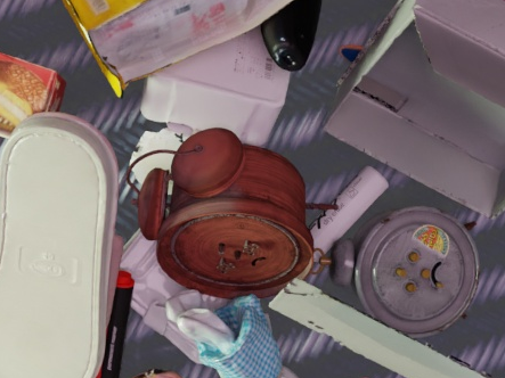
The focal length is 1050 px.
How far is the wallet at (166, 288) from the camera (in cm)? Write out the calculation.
Edges: (131, 237), (220, 308)
Physical span ≈ 9.2 cm
Apparent span = √((220 − 131)² + (308 − 237)²) = 114 px
Distance = focal length × physical span ÷ apparent span = 1050 × 9.2 ÷ 114 = 84.7 cm
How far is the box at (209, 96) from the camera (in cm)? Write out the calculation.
Edges: (136, 146), (289, 80)
Physical span ≈ 13.3 cm
Apparent span = √((289 − 136)² + (146 − 80)²) = 167 px
Distance = focal length × physical span ÷ apparent span = 1050 × 13.3 ÷ 167 = 83.6 cm
